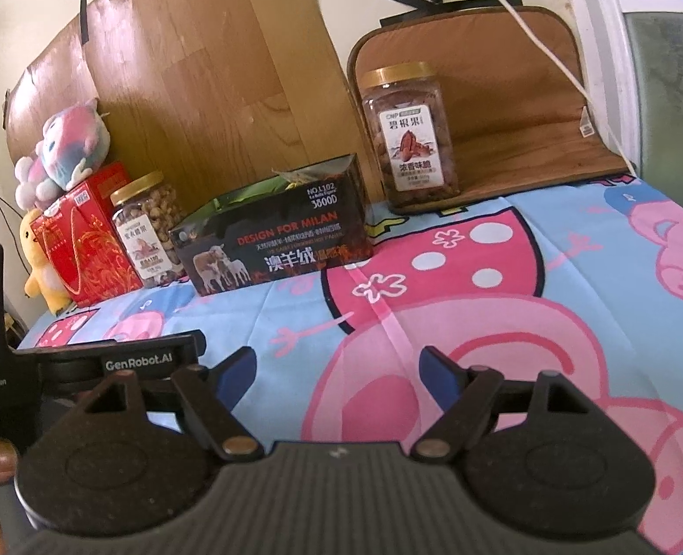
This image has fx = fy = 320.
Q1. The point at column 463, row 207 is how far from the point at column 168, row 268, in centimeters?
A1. 37.3 cm

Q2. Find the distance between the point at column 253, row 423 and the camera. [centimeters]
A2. 17.0 cm

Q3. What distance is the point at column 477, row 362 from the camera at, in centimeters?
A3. 16.0 cm

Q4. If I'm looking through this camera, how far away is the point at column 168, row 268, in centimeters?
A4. 39.6 cm

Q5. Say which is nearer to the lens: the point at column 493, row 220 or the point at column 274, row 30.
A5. the point at column 493, row 220

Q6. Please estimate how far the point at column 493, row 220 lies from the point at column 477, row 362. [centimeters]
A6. 16.6 cm

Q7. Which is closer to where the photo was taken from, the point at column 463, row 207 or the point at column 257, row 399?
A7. the point at column 257, row 399

